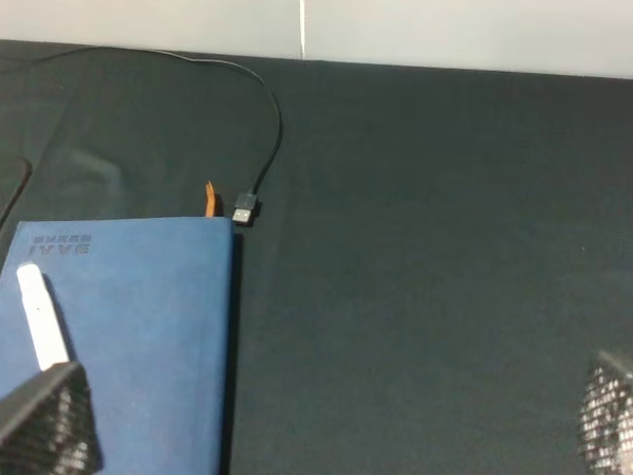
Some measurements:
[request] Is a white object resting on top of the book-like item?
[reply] Yes, it is.
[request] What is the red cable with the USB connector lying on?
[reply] The cable with the USB connector is black rather than red, and it is lying on a dark surface.
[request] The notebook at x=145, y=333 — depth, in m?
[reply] Roughly 0.38 meters.
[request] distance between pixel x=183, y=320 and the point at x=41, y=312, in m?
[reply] Roughly 0.09 meters.
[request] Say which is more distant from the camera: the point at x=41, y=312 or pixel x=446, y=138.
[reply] Pixel x=446, y=138.
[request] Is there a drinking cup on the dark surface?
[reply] No, there is no drinking cup on the dark surface.
